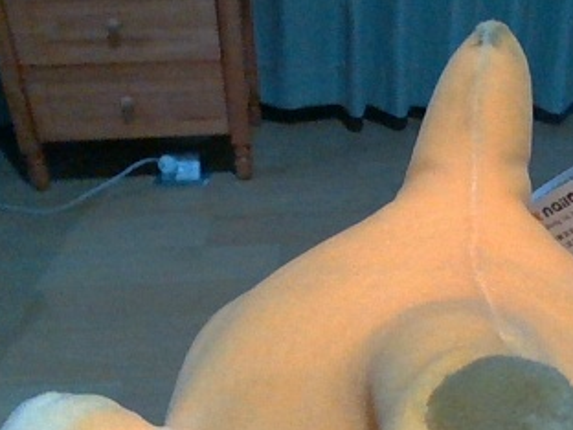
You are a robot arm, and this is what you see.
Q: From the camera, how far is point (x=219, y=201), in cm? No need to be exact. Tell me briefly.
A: About 142 cm from the camera.
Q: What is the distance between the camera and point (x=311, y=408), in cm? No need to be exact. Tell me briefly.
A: About 13 cm.
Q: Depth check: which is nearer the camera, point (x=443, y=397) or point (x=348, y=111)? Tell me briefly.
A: Point (x=443, y=397) is closest.
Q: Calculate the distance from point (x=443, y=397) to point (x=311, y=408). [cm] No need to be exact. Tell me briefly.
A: Straight line: 6 cm.
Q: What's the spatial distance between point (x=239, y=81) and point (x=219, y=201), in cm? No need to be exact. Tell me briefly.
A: Best guess: 23 cm.
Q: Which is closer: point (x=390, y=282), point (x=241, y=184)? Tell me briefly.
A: Point (x=390, y=282) sits closer.
